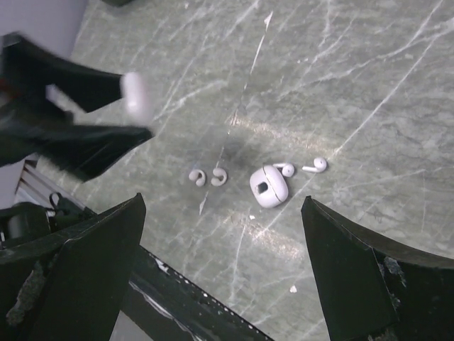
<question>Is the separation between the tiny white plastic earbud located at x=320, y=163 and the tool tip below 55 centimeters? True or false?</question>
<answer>True</answer>
